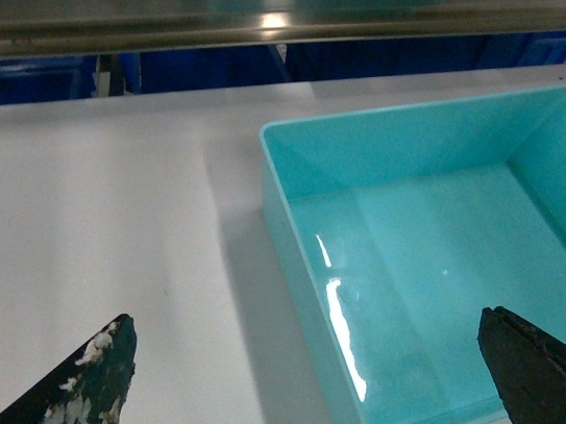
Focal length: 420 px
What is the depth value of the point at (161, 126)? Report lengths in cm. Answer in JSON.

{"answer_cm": 47.5}

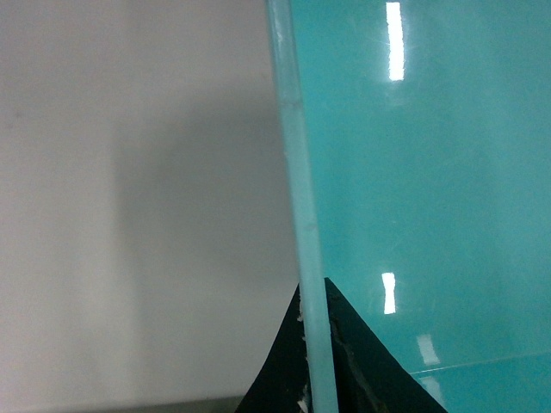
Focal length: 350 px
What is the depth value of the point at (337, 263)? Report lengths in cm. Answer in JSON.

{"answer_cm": 15.8}

